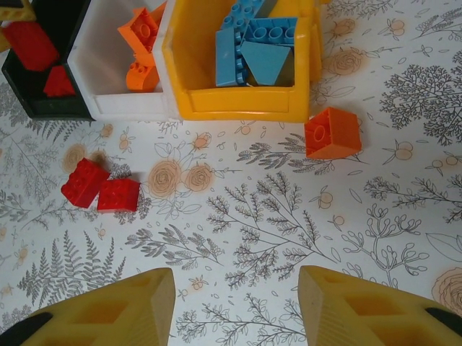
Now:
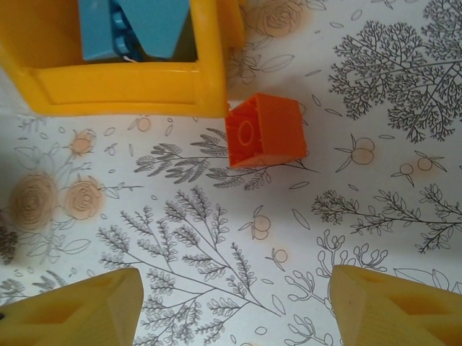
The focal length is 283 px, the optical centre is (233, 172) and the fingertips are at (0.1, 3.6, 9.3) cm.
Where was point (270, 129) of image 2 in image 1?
[337, 130]
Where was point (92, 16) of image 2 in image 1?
[223, 60]
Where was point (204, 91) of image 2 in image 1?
[295, 105]
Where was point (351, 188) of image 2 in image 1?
[393, 175]
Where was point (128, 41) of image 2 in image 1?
[243, 75]
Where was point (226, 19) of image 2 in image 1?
[312, 62]
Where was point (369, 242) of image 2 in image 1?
[407, 213]
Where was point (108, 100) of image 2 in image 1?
[231, 110]
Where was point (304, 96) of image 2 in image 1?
[361, 113]
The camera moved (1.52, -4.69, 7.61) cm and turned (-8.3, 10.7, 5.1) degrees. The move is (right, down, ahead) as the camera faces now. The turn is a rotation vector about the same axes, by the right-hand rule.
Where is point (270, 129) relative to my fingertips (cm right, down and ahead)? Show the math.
In image 1: (337, 130)
Lens distortion: small
With the camera's turn undone = (337, 130) rotated by (8.3, -10.7, -5.1) degrees = (277, 83)
Parallax in y = 83 - 129 = -46 px
Pixels from centre = 83 - 172 = -89 px
Depth = (focal length · move down - pixels from centre · move ahead) / parallax = (283 · (-4.69) - (-89) · 7.61) / (-46) = (-1327.27 - (-677.29)) / (-46) = -649.98 / (-46) = 14.1 cm
Right of the camera = (x - centre x) · depth / focal length = (270 - 233) · 14.1 / 283 = 1.8 cm
Down from the camera = (y - centre y) · depth / focal length = (129 - 172) · 14.1 / 283 = -2.1 cm
From the fingertips = (right, down, depth) - fingertips = (1.8, -2.1, 14.1) - (0.1, 3.6, 9.3) = (1.7, -5.7, 4.8) cm
Between the fingers? no
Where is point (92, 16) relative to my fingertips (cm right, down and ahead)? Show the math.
In image 1: (223, 60)
Lens distortion: small
With the camera's turn undone = (223, 60) rotated by (8.3, -10.7, -5.1) degrees = (153, 9)
Parallax in x = 153 - 92 = 61 px
Pixels from centre = 153 - 233 = -80 px
Depth = (focal length · move right - pixels from centre · move ahead) / parallax = (283 · 1.52 - (-80) · 7.61) / 61 = (430.16 - (-608.8)) / 61 = 1038.96 / 61 = 17.0 cm
Right of the camera ≈ -8.6 cm
Down from the camera ≈ -9.6 cm
From the fingertips = (right, down, depth) - fingertips = (-8.6, -9.6, 17.0) - (0.1, 3.6, 9.3) = (-8.7, -13.2, 7.7) cm
Between the fingers? no
